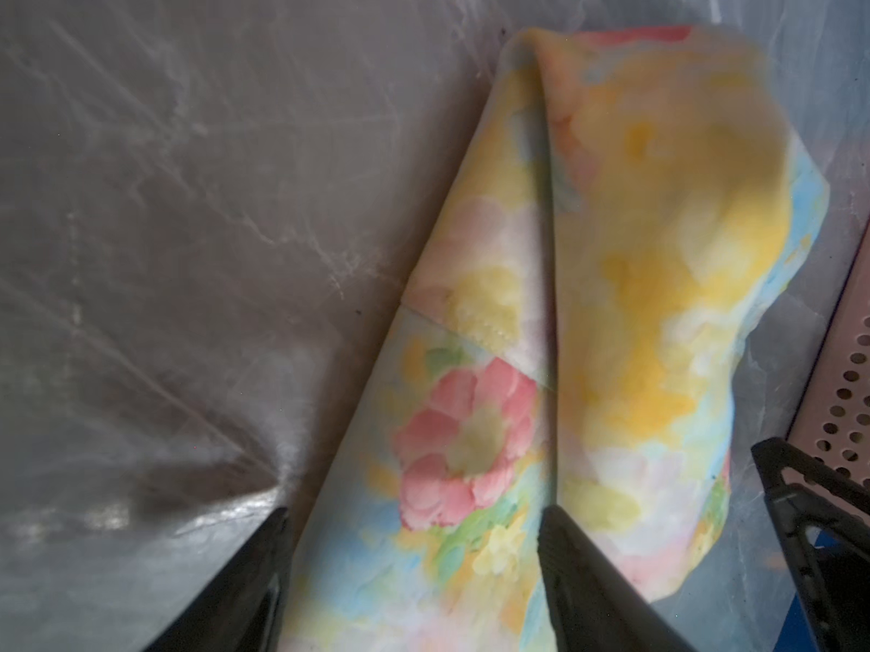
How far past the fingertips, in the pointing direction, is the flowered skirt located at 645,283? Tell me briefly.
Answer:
Close to 0.014 metres.
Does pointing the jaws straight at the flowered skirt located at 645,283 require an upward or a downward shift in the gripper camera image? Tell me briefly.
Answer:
Direction: up.
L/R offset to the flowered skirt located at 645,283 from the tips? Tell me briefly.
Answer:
Roughly 0.052 metres to the right.
